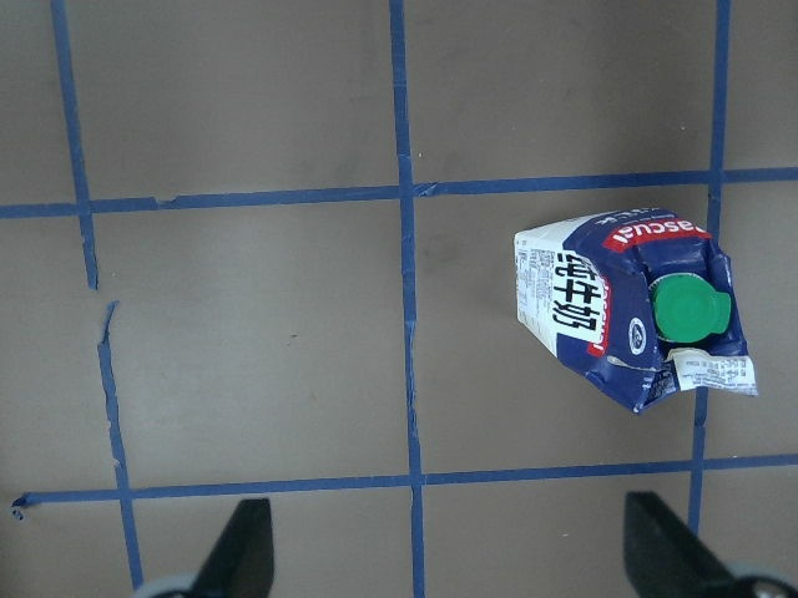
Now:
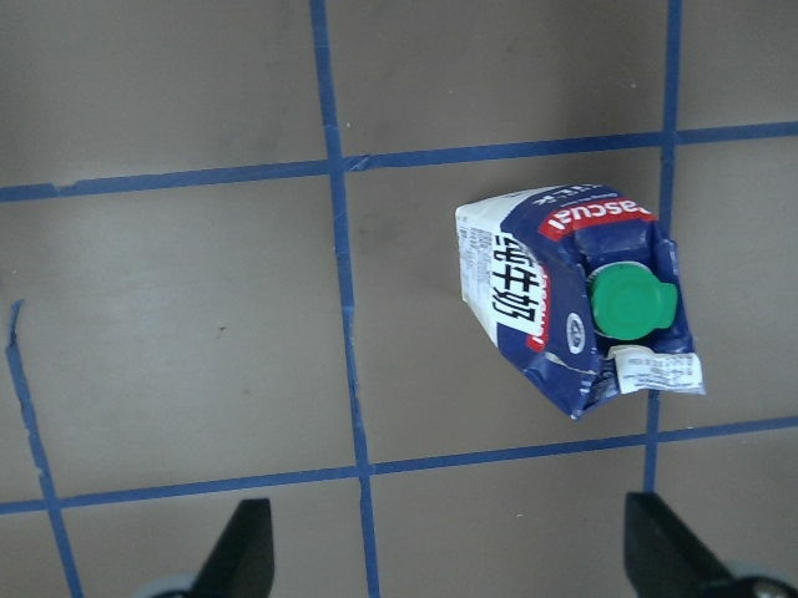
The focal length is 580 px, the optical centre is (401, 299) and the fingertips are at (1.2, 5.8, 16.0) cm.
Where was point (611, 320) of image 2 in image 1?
[670, 324]
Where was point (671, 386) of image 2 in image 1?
[726, 385]
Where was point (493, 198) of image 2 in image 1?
[551, 224]
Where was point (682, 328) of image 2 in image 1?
[736, 333]
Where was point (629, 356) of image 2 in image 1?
[686, 359]
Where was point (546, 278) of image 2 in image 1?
[608, 289]
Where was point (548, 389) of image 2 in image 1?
[609, 389]
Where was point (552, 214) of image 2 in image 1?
[616, 230]
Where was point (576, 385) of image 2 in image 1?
[638, 382]
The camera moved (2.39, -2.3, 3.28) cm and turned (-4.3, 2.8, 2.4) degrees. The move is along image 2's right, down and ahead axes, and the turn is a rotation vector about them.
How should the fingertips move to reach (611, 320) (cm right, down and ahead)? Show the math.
In image 1: (670, 324)
Lens distortion: small
With the camera's turn undone = (670, 324) rotated by (4.3, -2.8, -2.4) degrees = (636, 270)
Parallax in y = 270 - 320 = -50 px
Pixels from centre = 270 - 299 = -29 px
Depth = (focal length × move down - pixels from centre × move ahead) / parallax = (580 × (-2.3) - (-29) × 3.28) / (-50) = (-1334 - (-95.12)) / (-50) = -1238.88 / (-50) = 24.8 cm
Right of the camera = (x - centre x) × depth / focal length = (611 - 401) × 24.8 / 580 = 9.0 cm
Down from the camera = (y - centre y) × depth / focal length = (320 - 299) × 24.8 / 580 = 0.9 cm
Offset = (right, down, depth) - fingertips = (9.0, 0.9, 24.8) - (1.2, 5.8, 16.0) = (7.8, -4.9, 8.8) cm
Between the fingers? no
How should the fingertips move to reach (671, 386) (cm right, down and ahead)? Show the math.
In image 1: (726, 385)
Lens distortion: small
With the camera's turn undone = (726, 385) rotated by (4.3, -2.8, -2.4) degrees = (690, 327)
Parallax in y = 327 - 386 = -59 px
Pixels from centre = 327 - 299 = 28 px
Depth = (focal length × move down - pixels from centre × move ahead) / parallax = (580 × (-2.3) - 28 × 3.28) / (-59) = (-1334 - 91.84) / (-59) = -1425.84 / (-59) = 24.2 cm
Right of the camera = (x - centre x) × depth / focal length = (671 - 401) × 24.2 / 580 = 11.3 cm
Down from the camera = (y - centre y) × depth / focal length = (386 - 299) × 24.2 / 580 = 3.6 cm
Offset = (right, down, depth) - fingertips = (11.3, 3.6, 24.2) - (1.2, 5.8, 16.0) = (10.1, -2.2, 8.2) cm
Between the fingers? no
